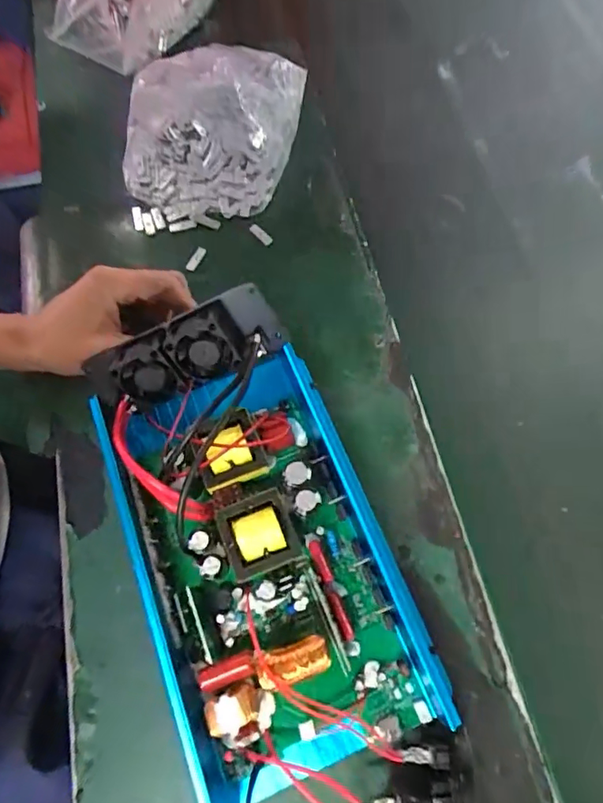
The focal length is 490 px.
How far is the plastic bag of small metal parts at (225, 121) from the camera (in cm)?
44.6
